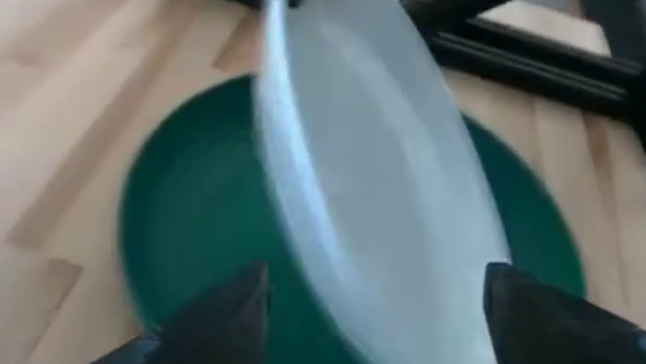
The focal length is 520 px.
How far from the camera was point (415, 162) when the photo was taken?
0.863 ft

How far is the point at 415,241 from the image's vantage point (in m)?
0.230

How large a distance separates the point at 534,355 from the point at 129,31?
0.383m

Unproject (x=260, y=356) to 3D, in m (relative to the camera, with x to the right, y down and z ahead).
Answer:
(-0.011, 0.032, 0.095)

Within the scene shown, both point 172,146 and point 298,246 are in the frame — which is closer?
point 298,246

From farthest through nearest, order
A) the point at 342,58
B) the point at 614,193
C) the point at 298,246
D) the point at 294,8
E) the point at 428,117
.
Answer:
the point at 614,193
the point at 428,117
the point at 342,58
the point at 294,8
the point at 298,246

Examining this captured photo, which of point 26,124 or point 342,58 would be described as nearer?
point 342,58

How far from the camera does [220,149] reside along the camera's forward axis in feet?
1.028

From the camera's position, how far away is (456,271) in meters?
0.243

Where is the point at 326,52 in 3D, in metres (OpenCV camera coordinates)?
(0.002, -0.057, 0.231)

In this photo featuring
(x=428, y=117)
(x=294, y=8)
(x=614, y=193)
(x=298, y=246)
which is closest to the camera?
(x=298, y=246)

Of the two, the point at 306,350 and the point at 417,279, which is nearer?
the point at 417,279

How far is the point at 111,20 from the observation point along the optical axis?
1.299 feet

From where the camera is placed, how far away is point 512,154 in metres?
0.340

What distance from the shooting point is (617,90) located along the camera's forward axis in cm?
46.5

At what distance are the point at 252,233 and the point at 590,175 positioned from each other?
272 mm

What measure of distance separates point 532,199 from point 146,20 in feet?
1.023

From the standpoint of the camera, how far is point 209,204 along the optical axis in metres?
0.294

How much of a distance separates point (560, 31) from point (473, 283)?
0.402m

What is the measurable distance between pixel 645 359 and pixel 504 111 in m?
0.389

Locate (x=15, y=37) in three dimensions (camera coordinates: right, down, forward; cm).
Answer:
(-21.2, -10.0, 36.1)

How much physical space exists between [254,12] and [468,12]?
0.178m

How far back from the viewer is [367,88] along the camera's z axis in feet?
0.830
